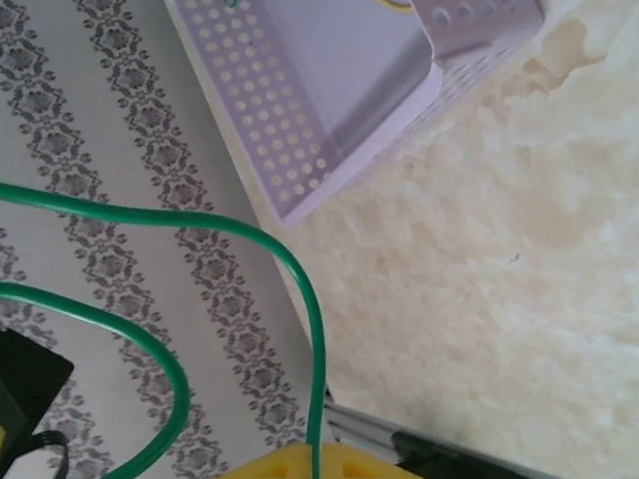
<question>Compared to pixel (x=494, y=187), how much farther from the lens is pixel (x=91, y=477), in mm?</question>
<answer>320mm</answer>
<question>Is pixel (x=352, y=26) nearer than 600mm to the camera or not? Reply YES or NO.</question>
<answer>YES</answer>
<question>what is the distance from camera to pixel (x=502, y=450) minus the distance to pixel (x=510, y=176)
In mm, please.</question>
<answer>108mm</answer>
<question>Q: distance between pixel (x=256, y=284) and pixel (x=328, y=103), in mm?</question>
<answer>385mm</answer>
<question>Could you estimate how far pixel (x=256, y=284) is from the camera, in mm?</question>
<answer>785mm</answer>
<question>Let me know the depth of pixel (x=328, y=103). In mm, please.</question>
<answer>467mm</answer>
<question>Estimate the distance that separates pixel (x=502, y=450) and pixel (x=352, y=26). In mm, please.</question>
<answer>365mm</answer>
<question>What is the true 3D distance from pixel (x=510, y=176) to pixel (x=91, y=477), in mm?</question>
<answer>640mm</answer>
